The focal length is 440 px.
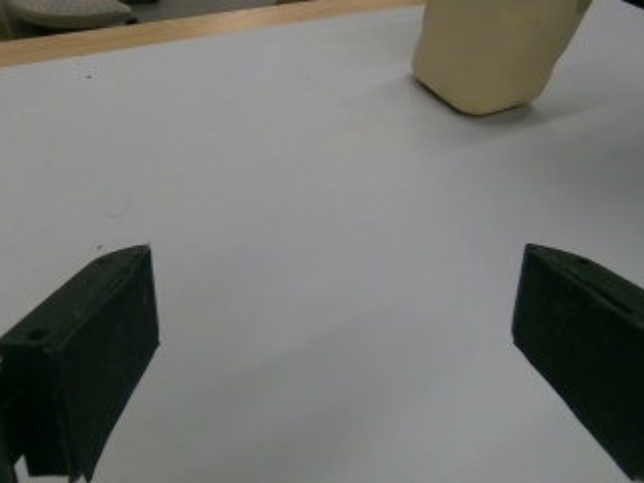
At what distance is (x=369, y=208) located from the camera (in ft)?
0.812

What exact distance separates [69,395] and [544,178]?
0.292 meters

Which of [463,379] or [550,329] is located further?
[463,379]

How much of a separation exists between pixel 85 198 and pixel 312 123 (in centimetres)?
15.2

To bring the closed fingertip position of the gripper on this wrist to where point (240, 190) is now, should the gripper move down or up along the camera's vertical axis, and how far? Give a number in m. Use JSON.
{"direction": "up", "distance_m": 0.036}

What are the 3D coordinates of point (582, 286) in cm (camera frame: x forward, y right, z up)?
(8.1, 4.6, -0.8)

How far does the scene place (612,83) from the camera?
390 mm

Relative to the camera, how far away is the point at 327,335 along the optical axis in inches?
7.48

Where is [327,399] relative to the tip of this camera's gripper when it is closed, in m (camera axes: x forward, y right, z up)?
(0.058, 0.000, -0.055)

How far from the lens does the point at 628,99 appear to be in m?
0.372

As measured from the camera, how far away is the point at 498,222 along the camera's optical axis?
25.2 centimetres

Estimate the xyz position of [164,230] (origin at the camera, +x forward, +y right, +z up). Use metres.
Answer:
(0.219, -0.082, 0.006)

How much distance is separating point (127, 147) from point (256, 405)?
0.592 ft

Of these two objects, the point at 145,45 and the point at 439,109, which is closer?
the point at 439,109

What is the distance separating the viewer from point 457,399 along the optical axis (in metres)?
0.178

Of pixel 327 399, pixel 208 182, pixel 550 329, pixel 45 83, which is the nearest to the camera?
pixel 550 329

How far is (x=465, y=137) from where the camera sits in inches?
12.06

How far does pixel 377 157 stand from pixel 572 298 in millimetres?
207

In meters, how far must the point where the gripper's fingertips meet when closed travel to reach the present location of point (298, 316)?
0.087

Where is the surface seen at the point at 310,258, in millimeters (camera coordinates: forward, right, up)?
(218, -6, -9)

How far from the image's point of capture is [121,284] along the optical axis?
0.079 meters

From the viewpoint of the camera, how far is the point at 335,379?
17.7cm

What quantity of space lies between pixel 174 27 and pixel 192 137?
21.9 centimetres

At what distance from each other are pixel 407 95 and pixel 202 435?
11.03 inches

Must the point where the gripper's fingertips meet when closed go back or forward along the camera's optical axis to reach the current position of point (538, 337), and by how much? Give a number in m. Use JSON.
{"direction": "back", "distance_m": 0.019}

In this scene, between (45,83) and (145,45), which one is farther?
(145,45)

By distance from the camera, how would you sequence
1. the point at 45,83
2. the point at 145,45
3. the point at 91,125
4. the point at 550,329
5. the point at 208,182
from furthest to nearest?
the point at 145,45, the point at 45,83, the point at 91,125, the point at 208,182, the point at 550,329
